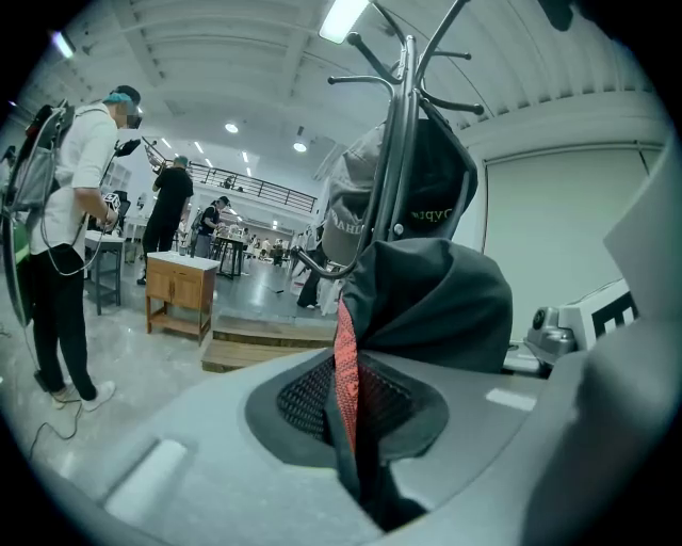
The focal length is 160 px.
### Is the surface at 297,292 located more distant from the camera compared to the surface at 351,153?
yes

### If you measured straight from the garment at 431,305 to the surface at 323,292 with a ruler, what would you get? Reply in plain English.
Between the garment at 431,305 and the surface at 323,292, the distance is 2.42 m.

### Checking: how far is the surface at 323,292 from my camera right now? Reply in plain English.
From the viewpoint of this photo, the surface at 323,292 is 2.48 m away.

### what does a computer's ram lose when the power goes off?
the data stored in it

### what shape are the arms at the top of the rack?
curved hooks with rounded tips

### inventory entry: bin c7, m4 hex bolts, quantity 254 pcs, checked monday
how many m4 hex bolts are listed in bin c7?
there are 254 pcs listed in bin c7.

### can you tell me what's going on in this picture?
it's a fisheye view of a big indoor workspace, with caps hanging on a dark rack up close and several people standing at tables and stools in the background.

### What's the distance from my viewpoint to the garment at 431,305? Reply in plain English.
In camera coordinates, the garment at 431,305 has a depth of 0.10 m.

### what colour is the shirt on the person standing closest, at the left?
white

